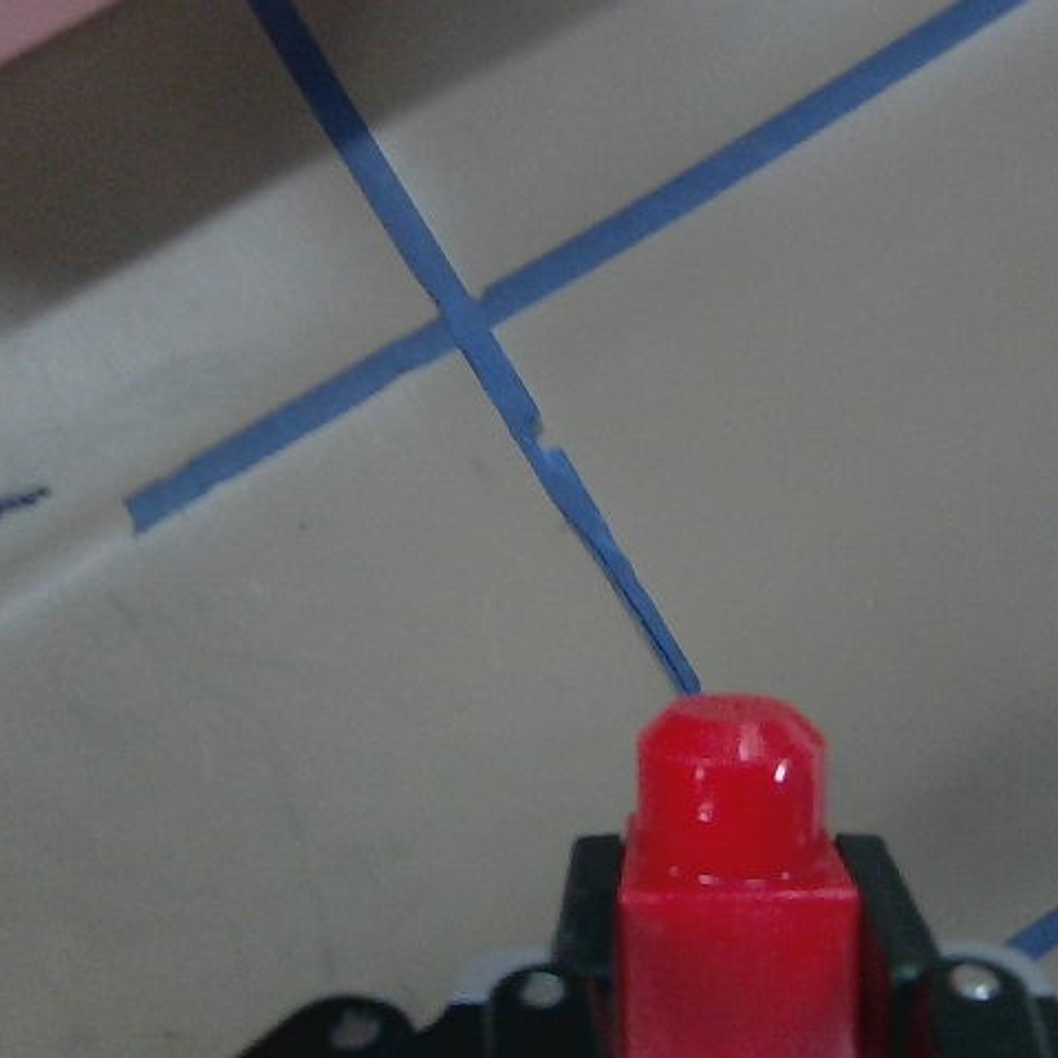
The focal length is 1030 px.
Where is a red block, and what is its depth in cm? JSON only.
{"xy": [739, 898], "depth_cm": 13.5}
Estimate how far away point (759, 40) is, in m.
0.278
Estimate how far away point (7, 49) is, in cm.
25.5
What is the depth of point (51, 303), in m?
0.269
